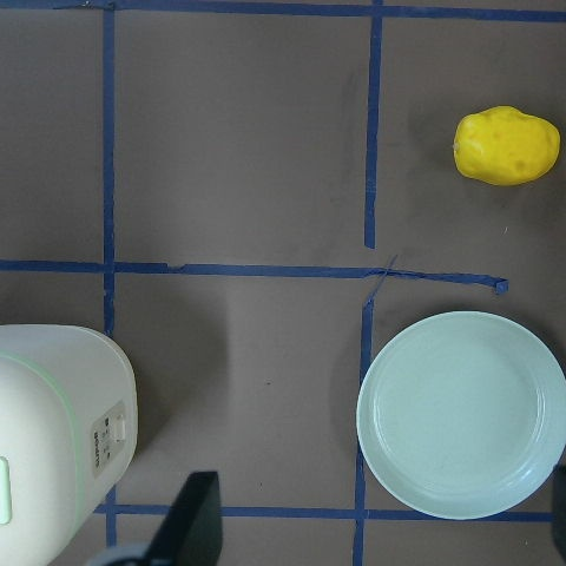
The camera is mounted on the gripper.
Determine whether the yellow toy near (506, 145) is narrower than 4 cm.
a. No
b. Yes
a

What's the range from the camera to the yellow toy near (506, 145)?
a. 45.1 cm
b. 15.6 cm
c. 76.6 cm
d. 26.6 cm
a

